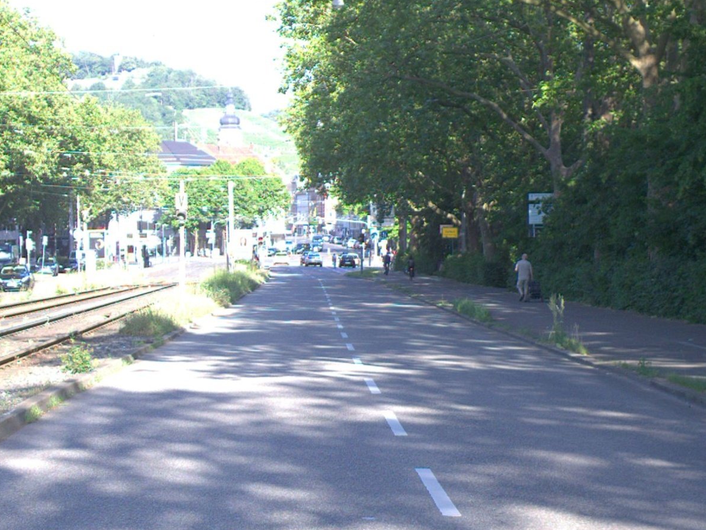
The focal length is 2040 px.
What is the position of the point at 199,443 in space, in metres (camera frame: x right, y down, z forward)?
(-1.33, 1.54, 17.64)

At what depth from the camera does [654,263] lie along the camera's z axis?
54842mm

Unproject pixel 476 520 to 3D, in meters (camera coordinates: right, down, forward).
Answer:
(0.76, 1.56, 12.58)

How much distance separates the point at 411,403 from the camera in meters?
23.3

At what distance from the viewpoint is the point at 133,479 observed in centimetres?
1471

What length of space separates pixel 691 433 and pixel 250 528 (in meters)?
8.78

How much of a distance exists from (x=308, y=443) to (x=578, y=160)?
194ft

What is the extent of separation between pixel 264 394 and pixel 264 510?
38.5 feet

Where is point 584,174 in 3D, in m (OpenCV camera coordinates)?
(8.58, -3.32, 75.94)

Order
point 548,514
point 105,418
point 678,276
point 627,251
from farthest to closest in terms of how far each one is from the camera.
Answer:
point 627,251, point 678,276, point 105,418, point 548,514

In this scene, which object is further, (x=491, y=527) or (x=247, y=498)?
(x=247, y=498)

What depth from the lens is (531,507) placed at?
44.1ft

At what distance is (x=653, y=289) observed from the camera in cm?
5268

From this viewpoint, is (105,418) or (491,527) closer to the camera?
(491,527)

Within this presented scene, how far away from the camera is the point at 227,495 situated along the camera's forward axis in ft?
45.0

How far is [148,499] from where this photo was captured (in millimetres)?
13430

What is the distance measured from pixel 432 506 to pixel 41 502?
2551 mm

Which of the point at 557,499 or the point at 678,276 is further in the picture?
the point at 678,276

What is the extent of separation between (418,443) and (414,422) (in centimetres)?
218

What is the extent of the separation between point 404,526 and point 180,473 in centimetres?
322

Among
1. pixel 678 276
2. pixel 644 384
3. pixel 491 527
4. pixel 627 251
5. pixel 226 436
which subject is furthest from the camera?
pixel 627 251

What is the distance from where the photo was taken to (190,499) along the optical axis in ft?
44.2

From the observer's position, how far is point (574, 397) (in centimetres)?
2500
